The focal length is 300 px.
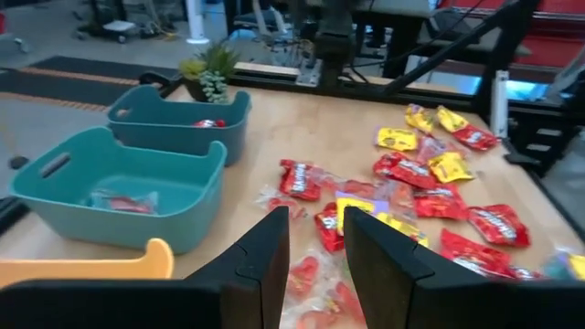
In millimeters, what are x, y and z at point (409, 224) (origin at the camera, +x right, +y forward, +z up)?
(152, 390, -75)

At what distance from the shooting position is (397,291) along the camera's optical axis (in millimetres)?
67

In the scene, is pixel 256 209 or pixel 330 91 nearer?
pixel 256 209

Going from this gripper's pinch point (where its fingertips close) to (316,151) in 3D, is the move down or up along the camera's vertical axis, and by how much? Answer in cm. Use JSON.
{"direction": "up", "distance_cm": 4.8}

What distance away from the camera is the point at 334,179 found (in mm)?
455

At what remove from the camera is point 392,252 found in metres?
0.07

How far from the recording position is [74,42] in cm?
375.2

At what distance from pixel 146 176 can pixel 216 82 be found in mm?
274

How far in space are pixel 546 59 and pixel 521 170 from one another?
2649 millimetres

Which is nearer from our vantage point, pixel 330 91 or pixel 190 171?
pixel 190 171

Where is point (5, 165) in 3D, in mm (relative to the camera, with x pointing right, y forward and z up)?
(-1734, 1756, 11)

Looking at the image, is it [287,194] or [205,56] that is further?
[205,56]

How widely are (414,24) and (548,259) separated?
925 mm

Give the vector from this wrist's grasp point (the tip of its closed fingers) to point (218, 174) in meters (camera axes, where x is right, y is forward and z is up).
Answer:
(-0.100, 0.241, 0.011)

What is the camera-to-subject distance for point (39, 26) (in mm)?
4114

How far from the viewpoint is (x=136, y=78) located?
9.643ft

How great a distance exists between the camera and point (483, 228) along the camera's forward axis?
393mm

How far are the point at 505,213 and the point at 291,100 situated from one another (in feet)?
1.56

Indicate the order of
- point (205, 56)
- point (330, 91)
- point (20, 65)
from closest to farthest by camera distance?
point (205, 56), point (330, 91), point (20, 65)

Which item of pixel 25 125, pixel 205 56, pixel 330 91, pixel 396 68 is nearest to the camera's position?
pixel 205 56

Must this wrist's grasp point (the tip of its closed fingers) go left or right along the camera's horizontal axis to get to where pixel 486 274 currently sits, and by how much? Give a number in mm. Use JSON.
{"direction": "right", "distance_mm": 202}

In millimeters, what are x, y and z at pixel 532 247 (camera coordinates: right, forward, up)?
(309, 381, -103)

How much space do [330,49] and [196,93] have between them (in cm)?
31.3

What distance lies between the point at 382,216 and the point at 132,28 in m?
4.63

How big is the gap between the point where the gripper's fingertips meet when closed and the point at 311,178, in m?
0.34

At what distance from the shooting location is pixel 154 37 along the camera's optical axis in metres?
4.12

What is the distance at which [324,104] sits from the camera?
2.276 ft
